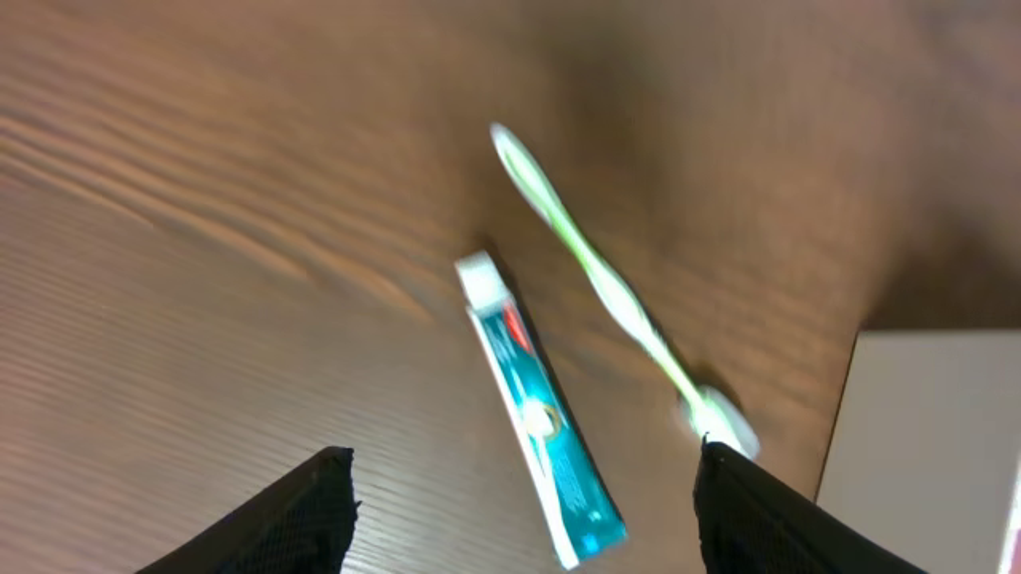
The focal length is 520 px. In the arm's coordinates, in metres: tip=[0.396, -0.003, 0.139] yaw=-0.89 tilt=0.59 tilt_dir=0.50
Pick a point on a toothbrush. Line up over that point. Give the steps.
Toothbrush: at (718, 423)
Spot straight below the gripper: (472, 396)
Offset right in the picture ≈ 0.112 m
Offset up in the picture ≈ -0.011 m
Picture right, in the arm's axes = (cos(yaw), sin(yaw)) = (cos(-0.89), sin(-0.89)) = (0.629, -0.777)
Picture up, in the arm's axes = (-sin(yaw), cos(yaw)) = (0.777, 0.629)
Move = offset right * picture right + offset up * picture up = 0.112 * (0.629, -0.777) + (-0.011) * (0.777, 0.629) = (0.062, -0.094) m
Goal = tip + move = (0.396, -0.003) + (0.062, -0.094) = (0.458, -0.097) m
Distance to move = sqrt(0.062^2 + (-0.094)^2) = 0.113 m
Lined up before the move (within 0.02 m)? 0.113 >= 0.02, so no
